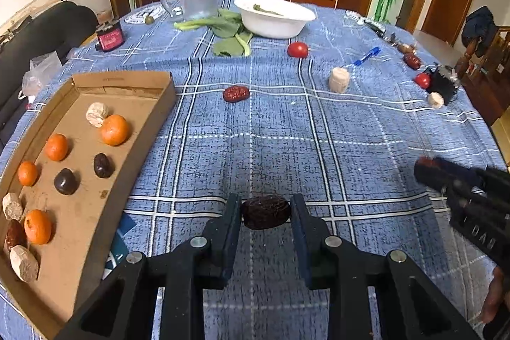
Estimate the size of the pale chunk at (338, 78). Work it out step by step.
Physical size ≈ 2.8 cm
Edge pixels: (328, 76), (349, 82)
Size in pixels = √((349 - 328)² + (82 - 76)²) = 22 px
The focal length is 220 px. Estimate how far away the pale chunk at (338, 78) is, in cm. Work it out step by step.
Distance from the camera = focal length × physical size / size in pixels = 220 × 2.8 / 22 = 28.0 cm
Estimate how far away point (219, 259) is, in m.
0.07
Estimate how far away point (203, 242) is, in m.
0.08
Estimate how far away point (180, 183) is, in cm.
18.0
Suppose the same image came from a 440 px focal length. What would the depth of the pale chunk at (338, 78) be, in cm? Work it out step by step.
Distance from the camera = focal length × physical size / size in pixels = 440 × 2.8 / 22 = 56.0 cm
